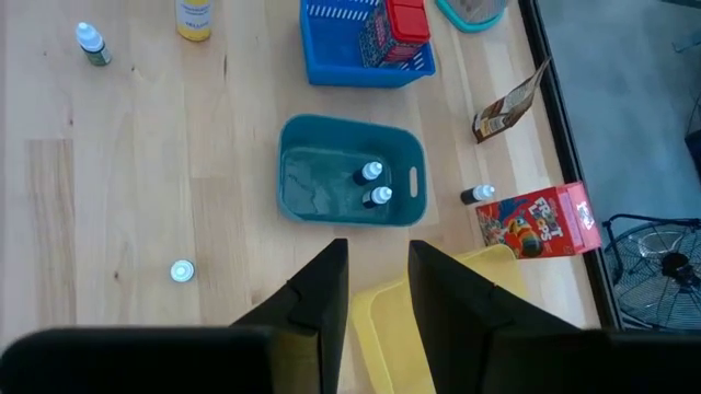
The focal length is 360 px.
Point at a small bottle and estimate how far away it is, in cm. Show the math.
Pixel: (91, 42)
Edge pixels: (80, 23), (105, 65)
Apparent span = sqrt((105 - 80)^2 + (65 - 23)^2) = 49 px
Actual span: about 4.3 cm
Depth = focal length * actual span / apparent span = 360 * 4.3 / 49 = 31.6 cm
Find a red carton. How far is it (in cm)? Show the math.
Pixel: (539, 222)
Edge pixels: (485, 241), (591, 213)
Apparent span = sqrt((591 - 485)^2 + (241 - 213)^2) = 110 px
Actual span: about 12.2 cm
Depth = focal length * actual span / apparent span = 360 * 12.2 / 110 = 39.9 cm
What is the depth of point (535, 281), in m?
0.478
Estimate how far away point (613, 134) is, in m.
2.038
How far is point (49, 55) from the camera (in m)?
0.326
